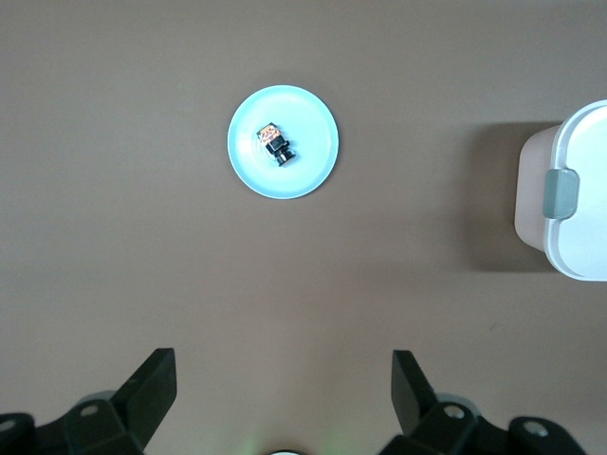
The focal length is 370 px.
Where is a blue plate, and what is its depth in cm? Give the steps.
Location: (302, 118)
Opposite edges: (283, 85), (283, 198)
Apparent span = 198 - 85 = 113 px
Actual span: about 18.5 cm
Distance from the camera = focal length * actual span / apparent span = 370 * 18.5 / 113 = 60.6 cm
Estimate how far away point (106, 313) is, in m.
0.692
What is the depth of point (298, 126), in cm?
61.6
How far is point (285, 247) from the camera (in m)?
0.661
